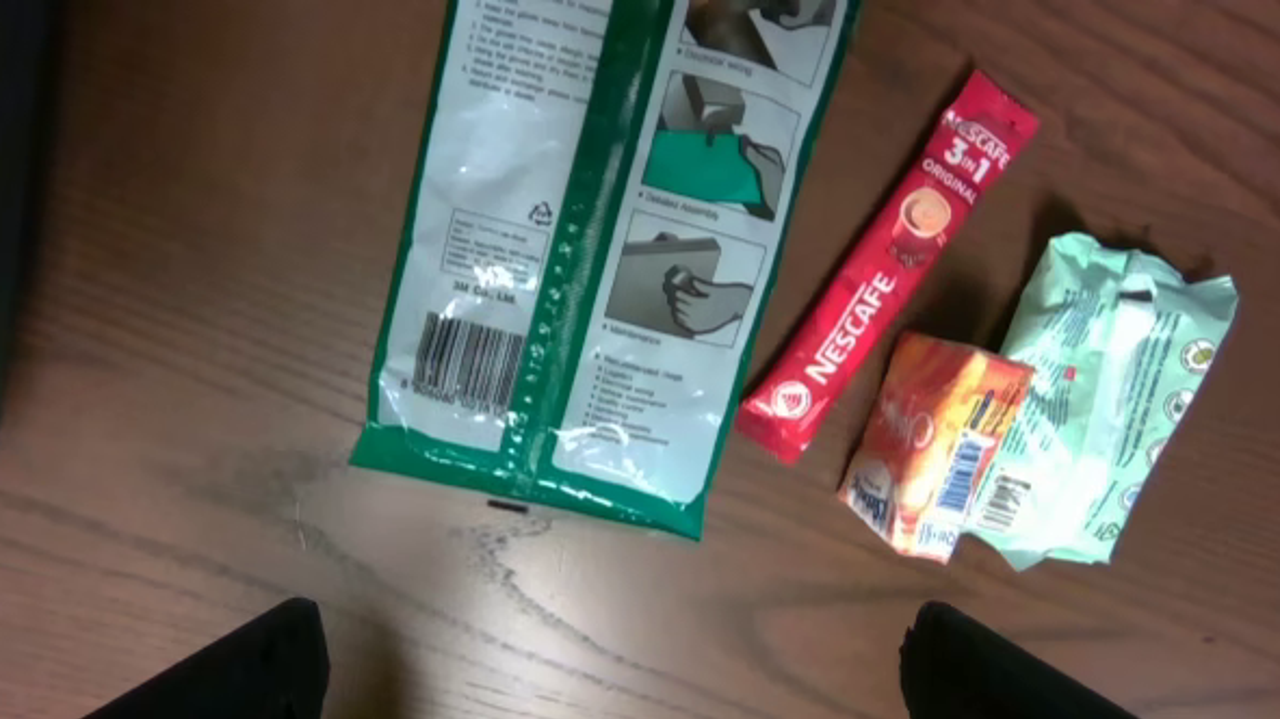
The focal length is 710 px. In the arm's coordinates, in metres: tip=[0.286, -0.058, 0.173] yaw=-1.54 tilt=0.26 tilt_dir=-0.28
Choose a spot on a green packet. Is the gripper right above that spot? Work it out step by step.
Green packet: at (1116, 332)
Where the gripper would land: (570, 387)
Error right in the picture ~ 0.202 m
Error up in the picture ~ 0.022 m
Picture right, in the arm's axes = (cos(yaw), sin(yaw)) = (cos(-1.54), sin(-1.54)) = (0.031, -1.000)
Picture up, in the arm's axes = (-sin(yaw), cos(yaw)) = (1.000, 0.031)
Move = error right * picture right + error up * picture up = 0.202 * (0.031, -1.000) + 0.022 * (1.000, 0.031) = (0.028, -0.201) m
Target = tip + move = (0.286, -0.058) + (0.028, -0.201) = (0.314, -0.259) m
Length of the move = sqrt(0.028**2 + (-0.201)**2) = 0.203 m
Lined up (within 0.02 m)? 0.203 >= 0.02, so no
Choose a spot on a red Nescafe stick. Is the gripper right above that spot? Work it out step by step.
Red Nescafe stick: at (986, 128)
Where the gripper would land: (570, 387)
Error right in the picture ~ 0.149 m
Error up in the picture ~ 0.094 m
Picture right, in the arm's axes = (cos(yaw), sin(yaw)) = (cos(-1.54), sin(-1.54)) = (0.031, -1.000)
Picture up, in the arm's axes = (-sin(yaw), cos(yaw)) = (1.000, 0.031)
Move = error right * picture right + error up * picture up = 0.149 * (0.031, -1.000) + 0.094 * (1.000, 0.031) = (0.099, -0.146) m
Target = tip + move = (0.286, -0.058) + (0.099, -0.146) = (0.385, -0.204) m
Length of the move = sqrt(0.099**2 + (-0.146)**2) = 0.176 m
Lined up (within 0.02 m)? 0.176 >= 0.02, so no
